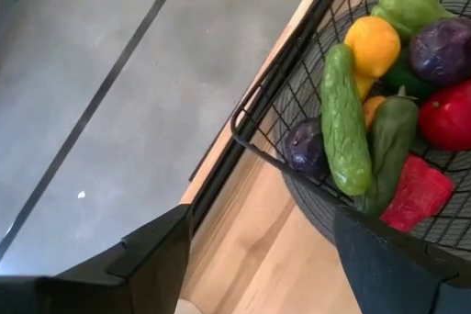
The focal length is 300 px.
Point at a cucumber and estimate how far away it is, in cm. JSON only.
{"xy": [342, 115], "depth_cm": 28.3}
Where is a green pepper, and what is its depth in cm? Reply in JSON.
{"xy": [409, 21], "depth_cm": 31.4}
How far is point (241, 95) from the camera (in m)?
1.36
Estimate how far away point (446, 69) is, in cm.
26.8
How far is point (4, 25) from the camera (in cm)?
205.6
